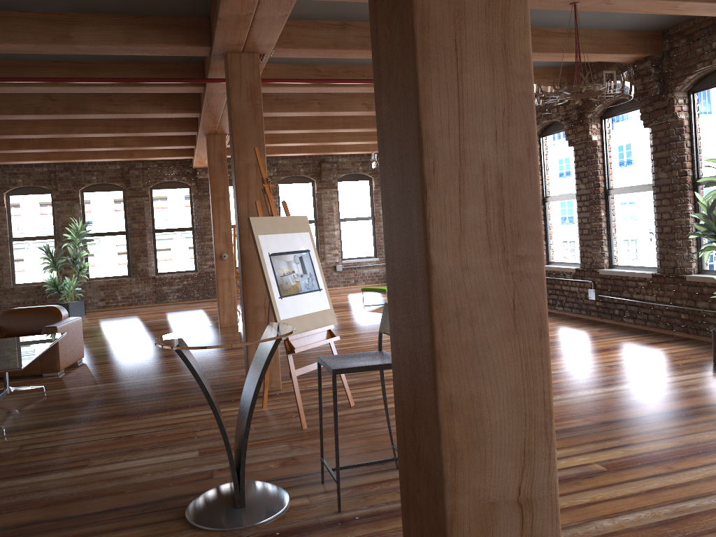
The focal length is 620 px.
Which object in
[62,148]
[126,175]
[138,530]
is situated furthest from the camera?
[126,175]

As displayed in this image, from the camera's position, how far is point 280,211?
15.1 metres

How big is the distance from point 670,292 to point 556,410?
10.8 ft

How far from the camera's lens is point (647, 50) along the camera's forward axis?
679cm

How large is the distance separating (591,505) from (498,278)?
7.18ft

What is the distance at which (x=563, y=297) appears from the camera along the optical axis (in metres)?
9.02

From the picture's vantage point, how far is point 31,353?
5186 mm

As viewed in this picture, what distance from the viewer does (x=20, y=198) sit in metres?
13.6

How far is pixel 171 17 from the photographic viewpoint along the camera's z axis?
5414 mm

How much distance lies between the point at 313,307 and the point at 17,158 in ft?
30.5

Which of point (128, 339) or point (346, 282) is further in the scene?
point (346, 282)

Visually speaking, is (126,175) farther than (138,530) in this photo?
Yes

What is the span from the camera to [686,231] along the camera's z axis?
269 inches

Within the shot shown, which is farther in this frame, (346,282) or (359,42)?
(346,282)

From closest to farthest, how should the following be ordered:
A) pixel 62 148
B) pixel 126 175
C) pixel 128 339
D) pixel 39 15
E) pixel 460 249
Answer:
pixel 460 249
pixel 39 15
pixel 128 339
pixel 62 148
pixel 126 175

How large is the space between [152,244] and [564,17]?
35.3 ft

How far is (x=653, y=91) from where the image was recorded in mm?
6896

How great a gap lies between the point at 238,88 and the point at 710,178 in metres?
4.23

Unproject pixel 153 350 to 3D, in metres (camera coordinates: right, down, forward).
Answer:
(-2.71, 1.47, 8.21)

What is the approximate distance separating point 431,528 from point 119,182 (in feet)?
45.3

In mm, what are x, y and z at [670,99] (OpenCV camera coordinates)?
(3425, -1535, 6780)

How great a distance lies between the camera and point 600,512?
116 inches

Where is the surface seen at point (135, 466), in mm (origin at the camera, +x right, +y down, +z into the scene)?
(-1421, 1447, 3951)
